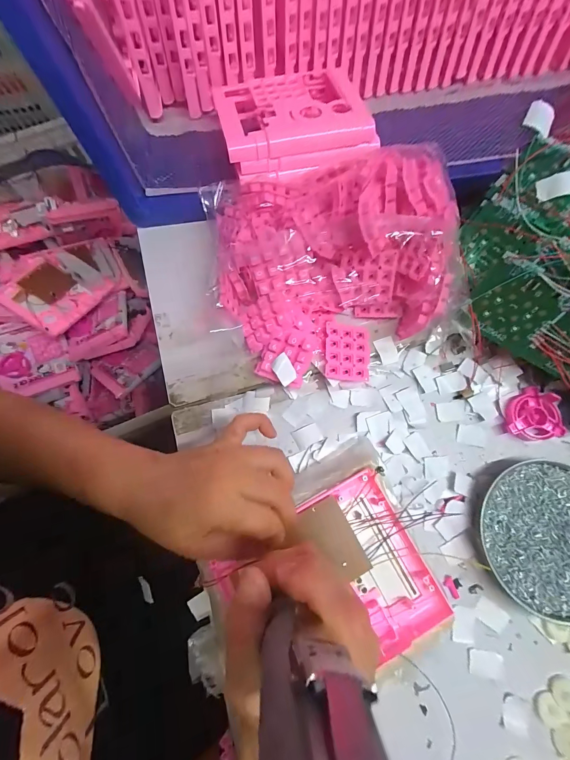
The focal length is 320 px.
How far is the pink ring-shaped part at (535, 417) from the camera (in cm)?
33.4
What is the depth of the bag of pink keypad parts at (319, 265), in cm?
33.8
